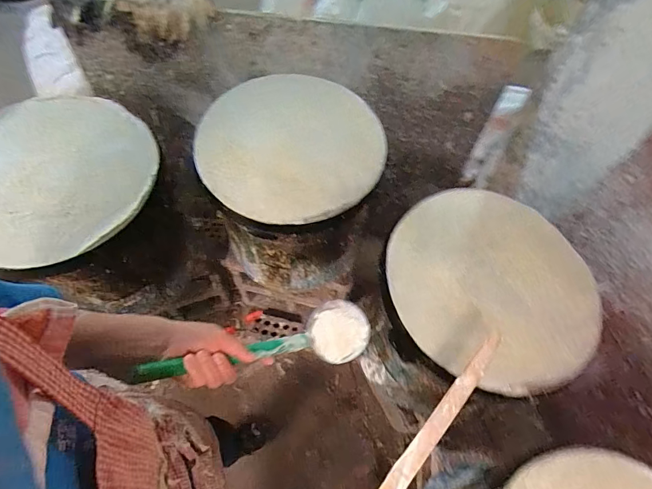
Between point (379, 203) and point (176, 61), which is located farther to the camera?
point (379, 203)

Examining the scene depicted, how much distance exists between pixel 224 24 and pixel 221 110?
0.845 feet

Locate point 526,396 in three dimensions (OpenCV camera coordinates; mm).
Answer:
(315, 238, 606)

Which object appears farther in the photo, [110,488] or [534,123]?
[534,123]

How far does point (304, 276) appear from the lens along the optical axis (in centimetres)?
99.0

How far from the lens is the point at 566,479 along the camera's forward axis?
21.62 inches

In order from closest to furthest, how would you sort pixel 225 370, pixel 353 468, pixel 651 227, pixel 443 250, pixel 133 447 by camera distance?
pixel 133 447 < pixel 225 370 < pixel 443 250 < pixel 651 227 < pixel 353 468

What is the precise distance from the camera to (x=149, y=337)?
1.488 ft

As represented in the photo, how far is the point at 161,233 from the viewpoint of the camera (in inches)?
32.33

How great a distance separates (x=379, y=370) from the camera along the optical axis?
2.778 feet

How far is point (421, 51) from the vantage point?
99.1 cm

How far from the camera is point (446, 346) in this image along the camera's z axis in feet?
2.05

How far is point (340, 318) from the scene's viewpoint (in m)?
0.60

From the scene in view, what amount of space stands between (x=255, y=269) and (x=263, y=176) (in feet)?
1.09

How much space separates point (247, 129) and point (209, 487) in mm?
647

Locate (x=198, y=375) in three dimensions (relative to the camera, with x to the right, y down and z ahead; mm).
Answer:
(-147, 152, 453)

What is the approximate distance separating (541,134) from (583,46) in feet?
0.81

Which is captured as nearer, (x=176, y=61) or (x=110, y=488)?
(x=110, y=488)

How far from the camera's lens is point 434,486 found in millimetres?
848

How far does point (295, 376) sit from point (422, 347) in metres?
0.86

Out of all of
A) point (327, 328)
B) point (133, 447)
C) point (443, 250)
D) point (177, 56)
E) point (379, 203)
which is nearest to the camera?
point (133, 447)

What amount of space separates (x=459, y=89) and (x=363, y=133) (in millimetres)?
459

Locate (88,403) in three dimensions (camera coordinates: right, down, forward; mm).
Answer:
(-166, 111, 274)
